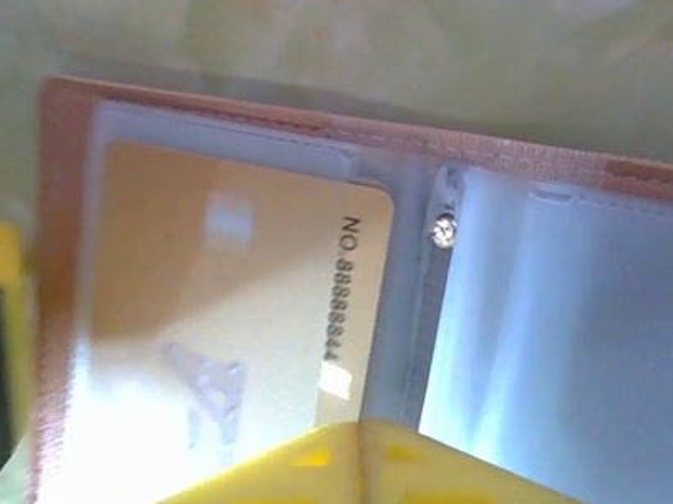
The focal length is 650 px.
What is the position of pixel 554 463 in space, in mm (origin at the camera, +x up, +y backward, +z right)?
(-34, -108, 36)

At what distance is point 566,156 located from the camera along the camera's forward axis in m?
0.10

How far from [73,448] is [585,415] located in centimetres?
10.6

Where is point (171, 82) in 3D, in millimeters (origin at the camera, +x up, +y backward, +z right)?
(32, -120, -31)

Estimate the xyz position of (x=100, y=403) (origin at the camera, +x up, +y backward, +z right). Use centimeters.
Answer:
(-3.1, -13.7, -4.9)

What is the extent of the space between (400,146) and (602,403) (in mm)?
53

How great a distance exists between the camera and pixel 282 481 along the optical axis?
76mm

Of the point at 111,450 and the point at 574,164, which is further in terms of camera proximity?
the point at 111,450

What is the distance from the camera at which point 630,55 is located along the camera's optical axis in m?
0.10

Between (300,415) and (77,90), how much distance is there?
7.6 centimetres

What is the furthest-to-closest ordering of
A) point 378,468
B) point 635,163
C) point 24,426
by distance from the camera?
point 24,426 > point 635,163 > point 378,468

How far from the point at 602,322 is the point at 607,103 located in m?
0.03

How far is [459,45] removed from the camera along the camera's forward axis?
0.337ft

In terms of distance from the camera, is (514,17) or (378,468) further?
(514,17)

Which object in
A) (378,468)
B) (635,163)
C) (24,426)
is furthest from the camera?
(24,426)

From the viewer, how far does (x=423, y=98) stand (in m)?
0.11

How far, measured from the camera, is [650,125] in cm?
9.7

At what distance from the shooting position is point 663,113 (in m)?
0.10

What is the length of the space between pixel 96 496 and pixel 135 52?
95 mm

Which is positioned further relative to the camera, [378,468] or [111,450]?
[111,450]

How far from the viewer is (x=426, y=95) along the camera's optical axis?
0.348 ft

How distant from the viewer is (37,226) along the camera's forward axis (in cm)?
13.6

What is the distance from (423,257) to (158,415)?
0.06 m
